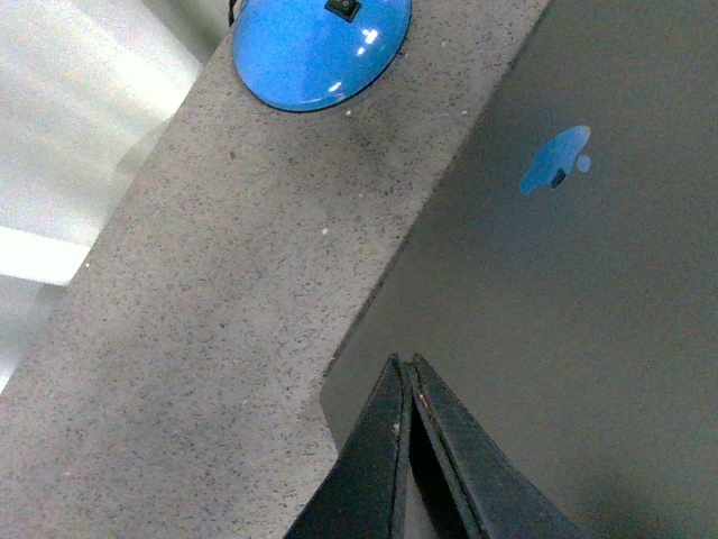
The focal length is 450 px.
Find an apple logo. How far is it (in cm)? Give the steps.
Pixel: (555, 161)
Edges: (546, 141), (564, 178)
Apparent span = √((564 - 546)² + (178 - 141)²) = 41 px
Physical span ≈ 2.4 cm
Distance from the camera = focal length × physical span / apparent span = 450 × 2.4 / 41 = 26.3 cm
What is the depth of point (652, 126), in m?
0.241
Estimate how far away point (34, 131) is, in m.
0.308
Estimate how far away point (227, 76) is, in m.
0.359
